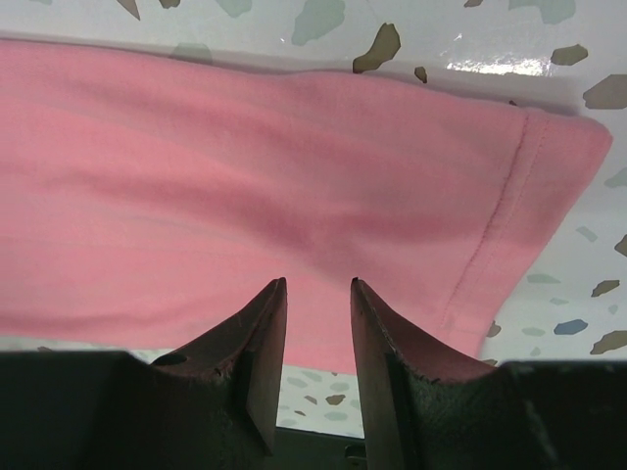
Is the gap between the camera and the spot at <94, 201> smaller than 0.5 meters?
yes
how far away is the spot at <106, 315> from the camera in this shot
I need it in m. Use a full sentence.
The camera is separated from the spot at <106, 315> by 0.263 meters.
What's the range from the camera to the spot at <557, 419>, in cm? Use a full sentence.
The camera sees the spot at <557, 419> at a depth of 3.0 centimeters.
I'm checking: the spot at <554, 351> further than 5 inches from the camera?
yes
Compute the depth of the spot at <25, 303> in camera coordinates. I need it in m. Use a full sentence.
The camera sees the spot at <25, 303> at a depth of 0.278 meters.
